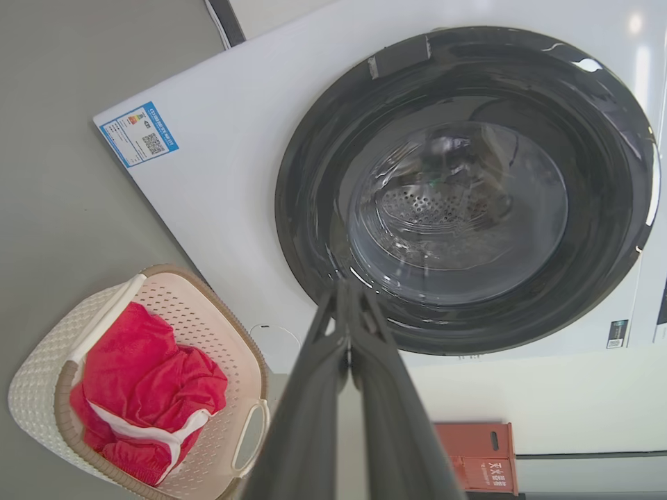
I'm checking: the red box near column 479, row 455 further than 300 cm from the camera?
no

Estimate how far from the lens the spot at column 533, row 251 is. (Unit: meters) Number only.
0.481

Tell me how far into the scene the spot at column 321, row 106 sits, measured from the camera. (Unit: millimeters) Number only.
390

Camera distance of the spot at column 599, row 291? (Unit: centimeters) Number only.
44.6

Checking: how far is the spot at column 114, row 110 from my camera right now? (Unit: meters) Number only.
0.482

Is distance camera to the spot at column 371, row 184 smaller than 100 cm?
yes

